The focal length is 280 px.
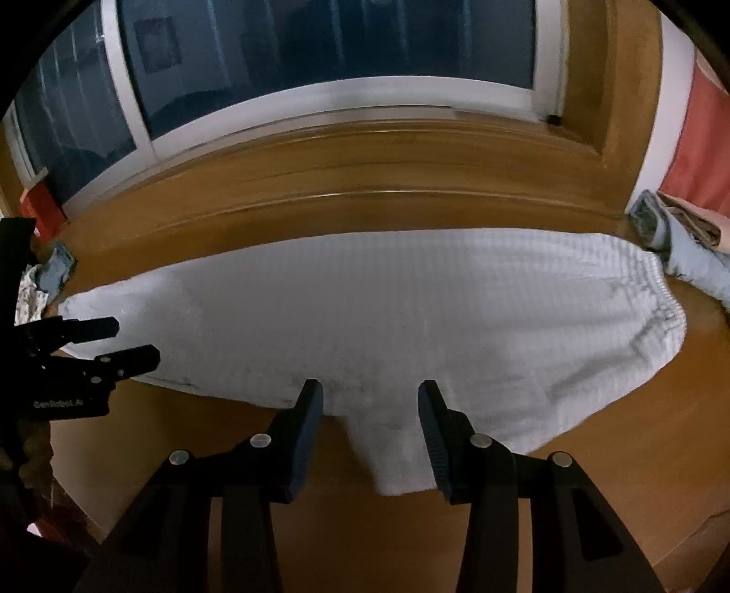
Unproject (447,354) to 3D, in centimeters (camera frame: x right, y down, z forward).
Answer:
(6.0, 3.2, 19.6)

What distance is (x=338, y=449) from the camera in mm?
174

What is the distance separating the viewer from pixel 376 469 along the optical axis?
163 mm

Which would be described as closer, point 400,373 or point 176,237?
point 400,373

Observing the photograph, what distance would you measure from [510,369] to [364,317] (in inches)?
4.71

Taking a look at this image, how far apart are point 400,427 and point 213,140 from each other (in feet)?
1.555

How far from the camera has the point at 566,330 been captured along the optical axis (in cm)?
19.3

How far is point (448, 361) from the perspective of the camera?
7.61 inches

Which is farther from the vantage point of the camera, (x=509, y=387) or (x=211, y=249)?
(x=211, y=249)

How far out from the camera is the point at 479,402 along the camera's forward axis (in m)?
0.175

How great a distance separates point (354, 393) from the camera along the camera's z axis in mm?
190

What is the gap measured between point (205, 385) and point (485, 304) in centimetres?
24.4

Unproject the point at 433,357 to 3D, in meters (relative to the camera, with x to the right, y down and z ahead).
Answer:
(0.049, 0.034, 0.196)

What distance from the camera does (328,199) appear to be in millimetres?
329

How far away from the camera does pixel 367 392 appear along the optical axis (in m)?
0.189

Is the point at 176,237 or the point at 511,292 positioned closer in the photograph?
the point at 511,292

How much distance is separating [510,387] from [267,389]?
17.9 cm
